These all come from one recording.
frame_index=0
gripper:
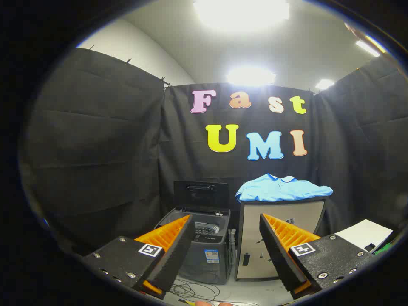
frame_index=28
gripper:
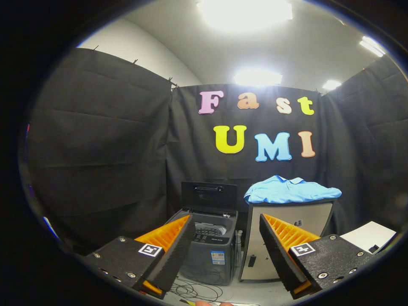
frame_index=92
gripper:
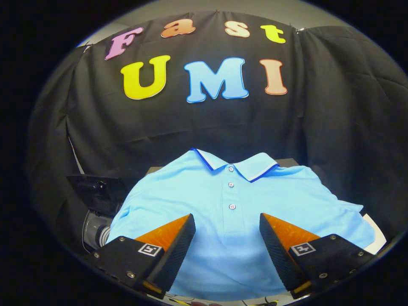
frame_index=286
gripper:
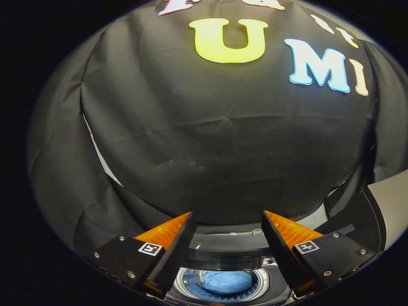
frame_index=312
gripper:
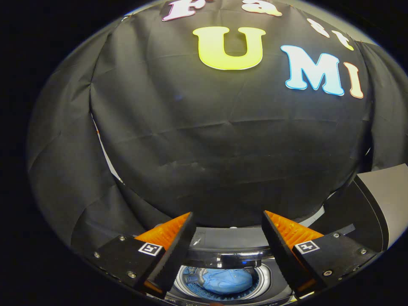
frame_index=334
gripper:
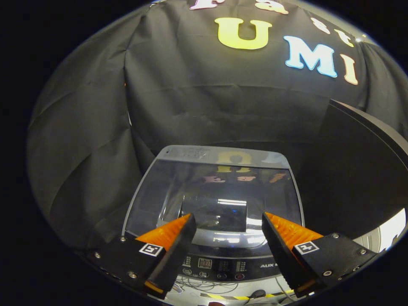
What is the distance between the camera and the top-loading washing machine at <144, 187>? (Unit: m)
0.30 m.
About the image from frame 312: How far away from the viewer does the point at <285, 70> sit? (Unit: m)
0.45 m.
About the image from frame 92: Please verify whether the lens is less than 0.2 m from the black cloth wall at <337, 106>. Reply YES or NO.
NO.
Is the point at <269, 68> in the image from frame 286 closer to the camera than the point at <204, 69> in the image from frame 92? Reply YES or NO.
YES.
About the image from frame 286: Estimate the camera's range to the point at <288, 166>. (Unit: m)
0.63 m.
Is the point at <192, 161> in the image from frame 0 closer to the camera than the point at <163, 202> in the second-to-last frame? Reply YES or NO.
NO.
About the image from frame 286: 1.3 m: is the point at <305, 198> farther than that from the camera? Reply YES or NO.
NO.
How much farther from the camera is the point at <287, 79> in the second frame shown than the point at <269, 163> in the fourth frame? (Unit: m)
1.40 m.
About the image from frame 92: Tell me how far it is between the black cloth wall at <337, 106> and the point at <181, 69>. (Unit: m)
0.92 m.
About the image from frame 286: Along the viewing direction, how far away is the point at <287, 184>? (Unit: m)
0.69 m.
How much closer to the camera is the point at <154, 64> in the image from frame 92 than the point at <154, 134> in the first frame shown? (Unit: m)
0.61 m.
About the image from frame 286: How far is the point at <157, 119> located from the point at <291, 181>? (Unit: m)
0.79 m.
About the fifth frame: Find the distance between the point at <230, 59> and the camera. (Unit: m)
0.46 m.
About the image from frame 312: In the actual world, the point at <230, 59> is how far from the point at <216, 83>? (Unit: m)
0.14 m.
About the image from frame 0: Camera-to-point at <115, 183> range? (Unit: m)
0.81 m.
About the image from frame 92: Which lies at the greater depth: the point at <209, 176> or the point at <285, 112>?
The point at <285, 112>.
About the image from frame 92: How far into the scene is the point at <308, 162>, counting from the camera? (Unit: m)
0.74 m.
